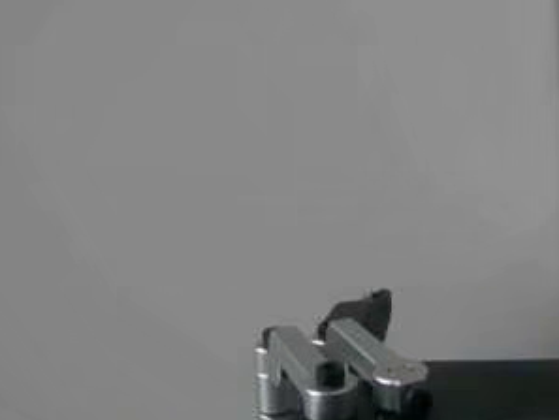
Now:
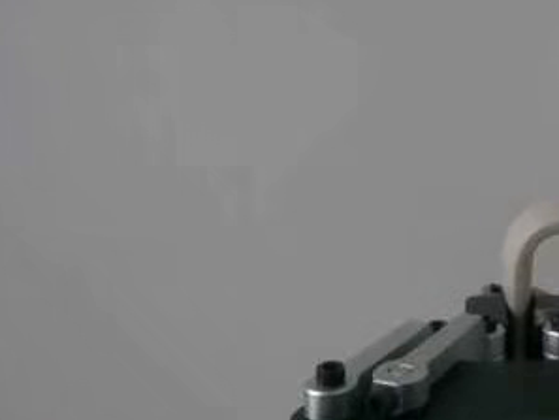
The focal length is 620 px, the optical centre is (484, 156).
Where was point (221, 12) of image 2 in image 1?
[28, 57]
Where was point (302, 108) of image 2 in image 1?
[122, 157]
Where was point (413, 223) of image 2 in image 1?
[248, 274]
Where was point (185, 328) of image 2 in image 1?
out of view
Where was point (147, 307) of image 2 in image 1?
out of view
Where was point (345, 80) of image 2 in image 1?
[170, 127]
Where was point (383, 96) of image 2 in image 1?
[211, 144]
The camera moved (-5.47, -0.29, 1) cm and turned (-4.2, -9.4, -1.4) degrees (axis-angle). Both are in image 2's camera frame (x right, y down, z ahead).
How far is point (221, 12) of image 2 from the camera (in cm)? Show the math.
In image 1: (28, 57)
Lens distortion: too large to triangulate
Depth ≈ 53.4 cm
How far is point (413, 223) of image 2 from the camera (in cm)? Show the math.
In image 1: (248, 274)
Lens distortion: small
Corrected for the turn = (248, 274) rotated by (4.2, 9.4, 1.4) degrees = (358, 219)
Shift in x = 358 - 413 = -55 px
Pixels from centre = 358 - 484 = -126 px
Depth = (focal length · move right - pixels from centre · move ahead) / shift = (620 · (-5.47) - (-126) · 1) / (-55) = (-3391.4 - (-126)) / (-55) = -3265.4 / (-55) = 59.4 cm
